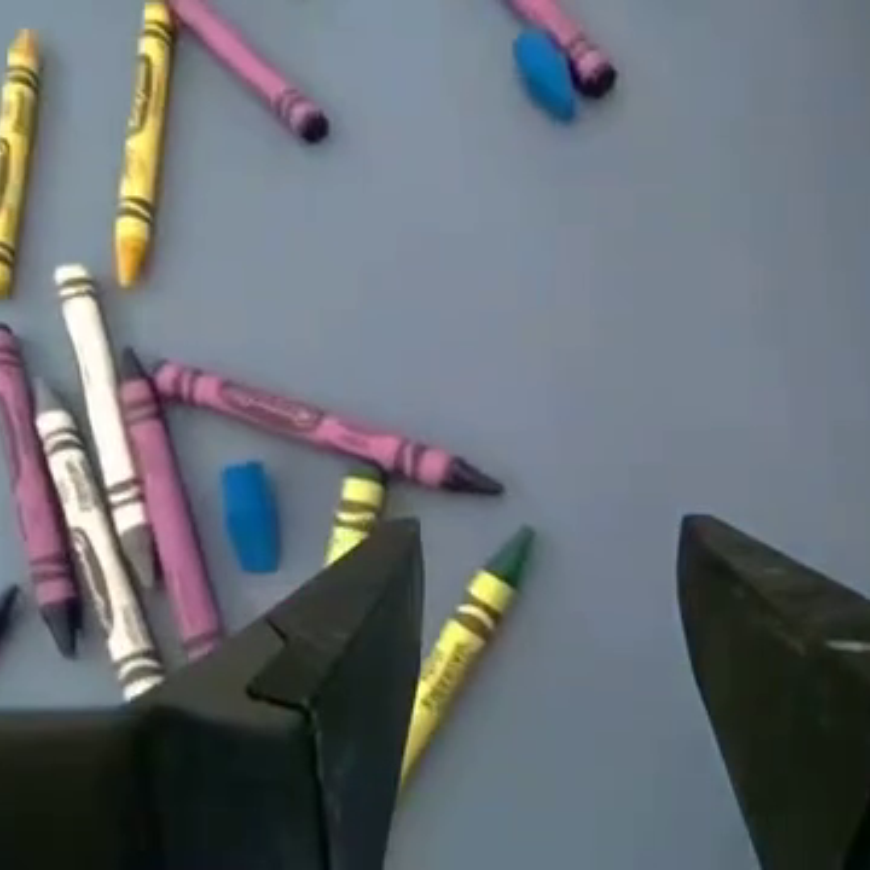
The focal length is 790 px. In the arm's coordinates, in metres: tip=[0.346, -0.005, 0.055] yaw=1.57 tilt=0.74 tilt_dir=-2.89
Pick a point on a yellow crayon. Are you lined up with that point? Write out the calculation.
Yellow crayon: pixel (460, 634)
Going straight down, the gripper lands at: (590, 619)
Gap right in the image: about -0.027 m
Gap up in the image: about -0.003 m
Image right, in the arm's axes = (cos(yaw), sin(yaw)) = (cos(1.57), sin(1.57)) = (0.001, 1.000)
Image up, in the arm's axes = (-sin(yaw), cos(yaw)) = (-1.000, 0.001)
Move = gap right * image right + gap up * image up = -0.027 * (0.001, 1.000) + (-0.003) * (-1.000, 0.001) = (0.003, -0.027) m
Target = tip + move = (0.346, -0.005) + (0.003, -0.027) = (0.349, -0.032) m
Length of the move = sqrt(0.003^2 + (-0.027)^2) = 0.027 m
Lined up (within 0.02 m)? 0.027 >= 0.02, so no
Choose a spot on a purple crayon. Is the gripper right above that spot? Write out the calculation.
Purple crayon: pixel (320, 428)
Going straight down, the gripper lands at: (590, 619)
Gap right in the image: about -0.060 m
Gap up in the image: about 0.043 m
Image right, in the arm's axes = (cos(yaw), sin(yaw)) = (cos(1.57), sin(1.57)) = (0.001, 1.000)
Image up, in the arm's axes = (-sin(yaw), cos(yaw)) = (-1.000, 0.001)
Move = gap right * image right + gap up * image up = -0.060 * (0.001, 1.000) + 0.043 * (-1.000, 0.001) = (-0.043, -0.060) m
Target = tip + move = (0.346, -0.005) + (-0.043, -0.060) = (0.303, -0.065) m
Length of the move = sqrt((-0.043)^2 + (-0.060)^2) = 0.074 m
Lined up (within 0.02 m)? 0.074 >= 0.02, so no
